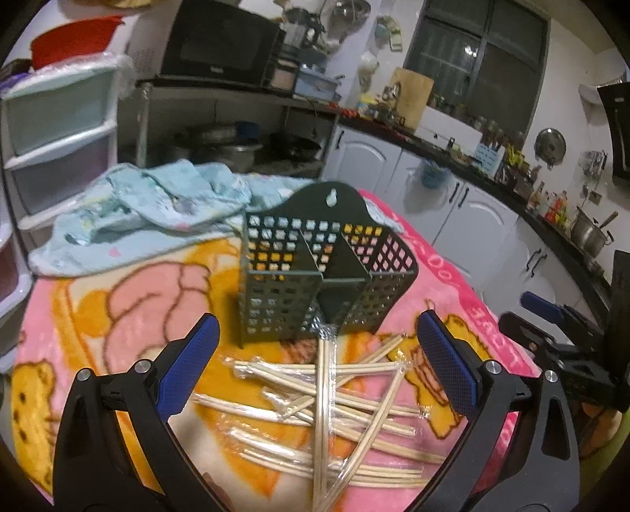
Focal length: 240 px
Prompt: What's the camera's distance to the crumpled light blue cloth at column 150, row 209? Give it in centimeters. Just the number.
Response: 31.6

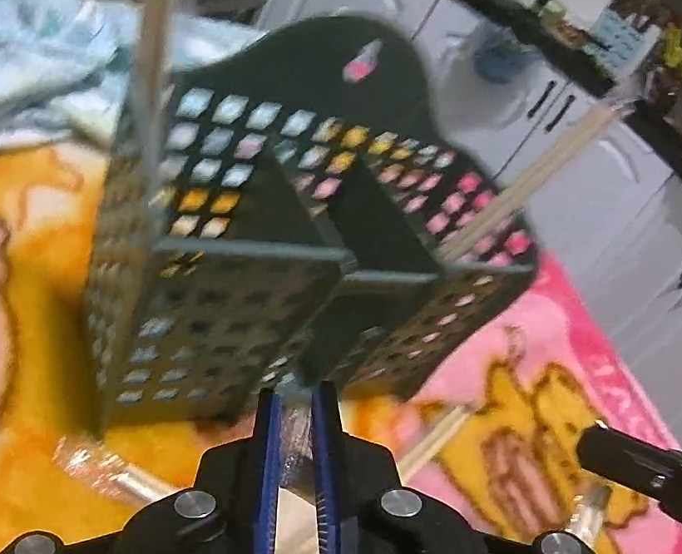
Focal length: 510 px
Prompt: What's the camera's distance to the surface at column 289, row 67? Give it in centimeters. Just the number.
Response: 17.6

